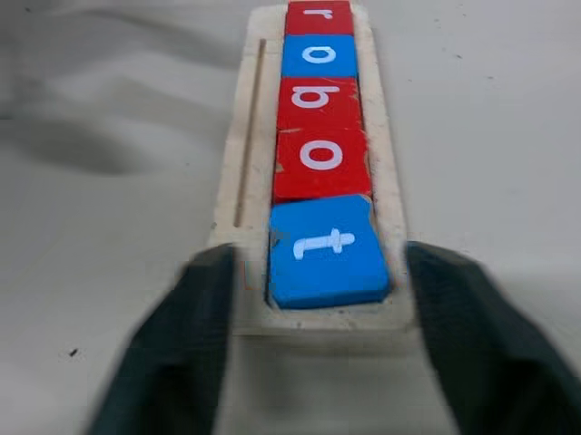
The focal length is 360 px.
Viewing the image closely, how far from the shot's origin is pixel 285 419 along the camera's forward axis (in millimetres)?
85

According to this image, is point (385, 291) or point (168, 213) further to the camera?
point (168, 213)

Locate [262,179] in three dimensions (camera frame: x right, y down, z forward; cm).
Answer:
(-0.8, -1.3, 12.0)

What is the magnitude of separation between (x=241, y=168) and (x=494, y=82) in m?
0.118

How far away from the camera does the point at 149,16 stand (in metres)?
0.191

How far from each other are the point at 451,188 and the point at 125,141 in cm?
12.3

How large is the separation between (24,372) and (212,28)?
0.169 meters

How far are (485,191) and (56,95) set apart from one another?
0.180 meters

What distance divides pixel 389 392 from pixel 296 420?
0.94 inches

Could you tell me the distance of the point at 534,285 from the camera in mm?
101

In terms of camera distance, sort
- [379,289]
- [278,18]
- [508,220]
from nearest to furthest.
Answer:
[379,289], [508,220], [278,18]

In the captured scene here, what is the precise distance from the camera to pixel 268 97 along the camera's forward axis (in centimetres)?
14.4

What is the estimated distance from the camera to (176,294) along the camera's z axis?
74 millimetres

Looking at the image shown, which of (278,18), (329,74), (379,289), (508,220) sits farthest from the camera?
(278,18)

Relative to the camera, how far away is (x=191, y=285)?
78 millimetres

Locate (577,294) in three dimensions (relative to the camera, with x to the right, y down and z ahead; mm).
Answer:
(82, 22, 99)

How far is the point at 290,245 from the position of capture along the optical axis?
0.328 feet

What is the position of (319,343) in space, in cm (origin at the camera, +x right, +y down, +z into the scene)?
(0.9, 3.4, 9.5)

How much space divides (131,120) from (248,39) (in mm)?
68

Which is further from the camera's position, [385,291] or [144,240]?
[144,240]

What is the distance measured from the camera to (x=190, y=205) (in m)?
0.122

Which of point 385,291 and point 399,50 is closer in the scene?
point 385,291

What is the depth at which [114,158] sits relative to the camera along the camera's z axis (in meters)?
0.136
